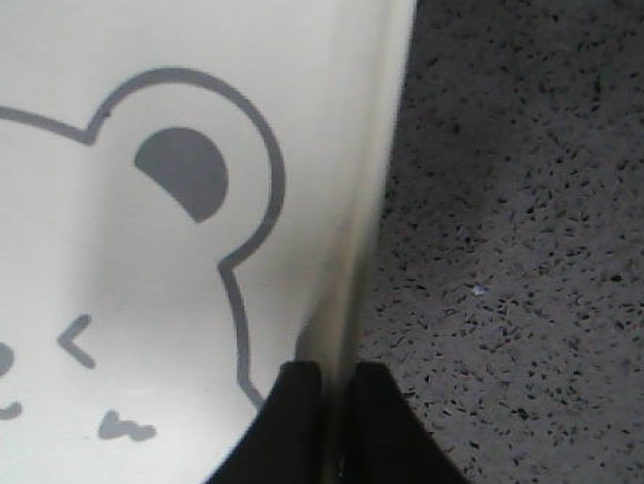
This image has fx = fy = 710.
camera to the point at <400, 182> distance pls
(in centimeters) The camera is 21.8cm from the point at <400, 182>.
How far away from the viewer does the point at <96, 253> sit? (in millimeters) Depth: 136mm.
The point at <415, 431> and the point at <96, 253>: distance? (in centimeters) Straight line: 7.4cm.
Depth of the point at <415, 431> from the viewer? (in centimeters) Maybe 9.3cm.
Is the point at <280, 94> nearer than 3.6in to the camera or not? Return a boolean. false
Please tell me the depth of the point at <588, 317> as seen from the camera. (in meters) The camera is 0.214m from the point at <588, 317>.
